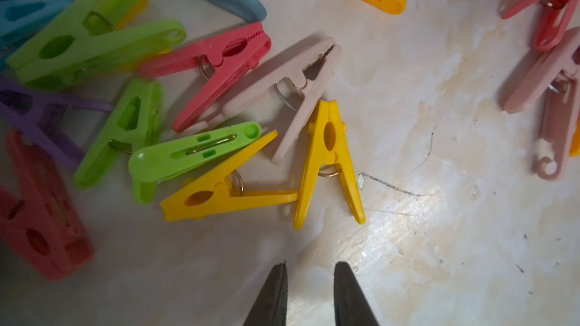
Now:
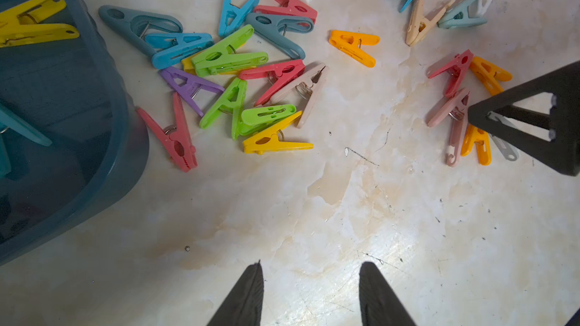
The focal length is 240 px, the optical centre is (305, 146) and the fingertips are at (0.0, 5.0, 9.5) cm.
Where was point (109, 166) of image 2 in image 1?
out of view
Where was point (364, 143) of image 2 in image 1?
[392, 160]
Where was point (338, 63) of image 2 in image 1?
[335, 15]
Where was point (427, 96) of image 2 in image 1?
[502, 54]
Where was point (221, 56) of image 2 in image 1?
[74, 45]
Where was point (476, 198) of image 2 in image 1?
out of view
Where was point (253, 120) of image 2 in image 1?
[163, 170]
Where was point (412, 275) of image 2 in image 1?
out of view
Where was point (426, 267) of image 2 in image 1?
out of view
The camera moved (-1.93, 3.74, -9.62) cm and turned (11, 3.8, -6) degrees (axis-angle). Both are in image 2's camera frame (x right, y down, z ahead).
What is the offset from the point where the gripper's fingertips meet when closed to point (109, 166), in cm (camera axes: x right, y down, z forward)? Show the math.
Same point in image 1: out of view, so can't triangulate
Estimated depth ≈ 11.2 cm
Right of the camera = (x − centre x) × depth ÷ focal length = (109 − 305) × 11.2 ÷ 240 = -9.1 cm
Down from the camera = (y − centre y) × depth ÷ focal length = (166 − 146) × 11.2 ÷ 240 = 0.9 cm
Offset = (right, down, depth) − fingertips = (-9.1, 0.9, 11.2) − (0.0, 5.0, 9.5) = (-9.1, -4.1, 1.7) cm
If I closed now, would that point be between the fingertips? no
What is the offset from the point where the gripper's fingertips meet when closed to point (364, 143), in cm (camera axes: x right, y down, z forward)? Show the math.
Same point in image 1: (392, 160)
Lens distortion: small
Corrected for the turn = (392, 160) rotated by (-11, -3.8, 6) degrees = (373, 215)
Shift in y = 215 − 143 = 72 px
Pixels from centre = 215 − 146 = 69 px
Depth = (focal length × move down − pixels from centre × move ahead) ÷ shift = (240 × 3.74 − 69 × (-9.62)) ÷ 72 = (897.6 − (-663.78)) ÷ 72 = 1561.38 ÷ 72 = 21.7 cm
Right of the camera = (x − centre x) × depth ÷ focal length = (364 − 305) × 21.7 ÷ 240 = 5.3 cm
Down from the camera = (y − centre y) × depth ÷ focal length = (143 − 146) × 21.7 ÷ 240 = -0.3 cm
Offset = (right, down, depth) − fingertips = (5.3, -0.3, 21.7) − (0.0, 5.0, 9.5) = (5.3, -5.3, 12.2) cm
If I closed now, would that point be between the fingertips? no
